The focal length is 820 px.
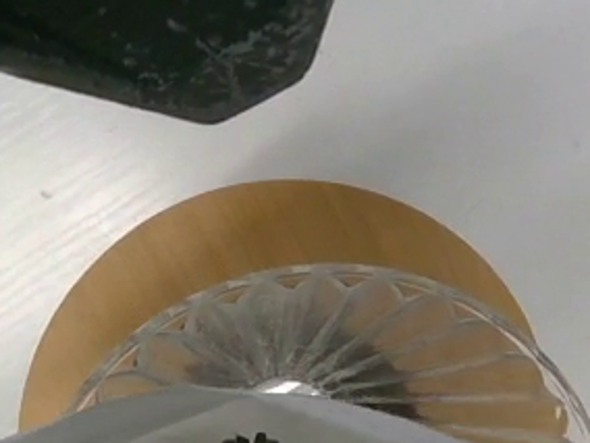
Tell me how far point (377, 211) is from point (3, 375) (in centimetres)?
19.7

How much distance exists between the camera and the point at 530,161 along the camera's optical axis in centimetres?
32.2

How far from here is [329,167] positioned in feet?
1.028

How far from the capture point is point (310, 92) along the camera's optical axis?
0.309m

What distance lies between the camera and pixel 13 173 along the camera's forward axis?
0.989 feet

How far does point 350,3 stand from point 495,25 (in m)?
0.055

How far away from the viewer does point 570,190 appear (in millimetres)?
325

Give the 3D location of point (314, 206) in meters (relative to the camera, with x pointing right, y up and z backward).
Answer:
(0.004, 0.003, -0.171)

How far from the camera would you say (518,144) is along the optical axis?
32.1 centimetres

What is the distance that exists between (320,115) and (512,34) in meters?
0.078

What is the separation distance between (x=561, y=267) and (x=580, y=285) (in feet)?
0.037

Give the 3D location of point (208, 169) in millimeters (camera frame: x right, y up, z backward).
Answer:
(-32, 19, -308)

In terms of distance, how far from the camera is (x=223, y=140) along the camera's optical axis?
308 millimetres

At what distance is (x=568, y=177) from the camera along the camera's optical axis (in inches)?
12.76

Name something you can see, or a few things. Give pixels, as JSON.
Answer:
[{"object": "glass dripper", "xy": [325, 344]}]
